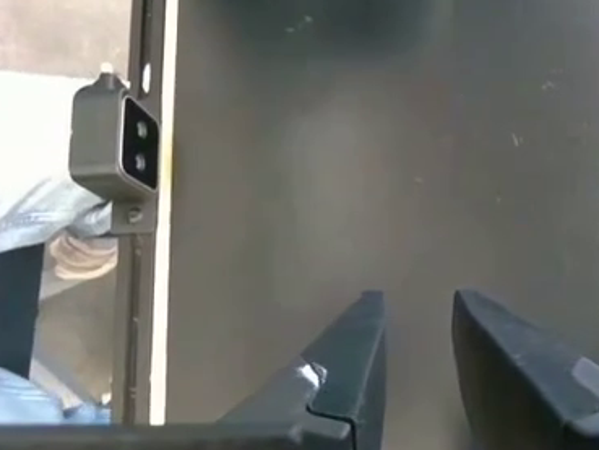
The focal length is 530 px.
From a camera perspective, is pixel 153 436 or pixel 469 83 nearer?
pixel 153 436

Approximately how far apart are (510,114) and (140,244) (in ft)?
0.758

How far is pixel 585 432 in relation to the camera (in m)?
0.052

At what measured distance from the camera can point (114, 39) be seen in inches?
50.10

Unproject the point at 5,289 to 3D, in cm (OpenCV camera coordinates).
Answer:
(-31.5, 7.1, 63.0)

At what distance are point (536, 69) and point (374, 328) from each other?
296mm

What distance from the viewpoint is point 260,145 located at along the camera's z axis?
0.321 metres

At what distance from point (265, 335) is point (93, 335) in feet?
2.673

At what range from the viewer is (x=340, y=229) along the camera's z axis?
30.6 cm

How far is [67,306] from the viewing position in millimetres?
1036

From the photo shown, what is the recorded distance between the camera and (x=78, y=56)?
1.272 metres

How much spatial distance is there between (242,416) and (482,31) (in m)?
0.327

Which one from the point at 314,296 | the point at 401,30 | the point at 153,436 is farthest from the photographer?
the point at 401,30

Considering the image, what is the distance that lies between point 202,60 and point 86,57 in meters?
1.055

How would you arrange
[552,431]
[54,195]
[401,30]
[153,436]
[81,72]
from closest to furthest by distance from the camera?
[153,436], [552,431], [401,30], [54,195], [81,72]

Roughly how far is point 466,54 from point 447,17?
0.094ft

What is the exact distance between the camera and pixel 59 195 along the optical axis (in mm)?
536

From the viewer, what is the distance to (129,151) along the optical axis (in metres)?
0.278

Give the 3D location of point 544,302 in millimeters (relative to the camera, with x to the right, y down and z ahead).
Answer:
(140, 45, 286)

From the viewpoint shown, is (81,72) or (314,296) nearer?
(314,296)

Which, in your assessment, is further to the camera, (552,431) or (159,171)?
(159,171)

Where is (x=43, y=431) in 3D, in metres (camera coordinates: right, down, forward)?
(-0.017, 0.014, 0.038)

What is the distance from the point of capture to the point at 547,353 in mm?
72
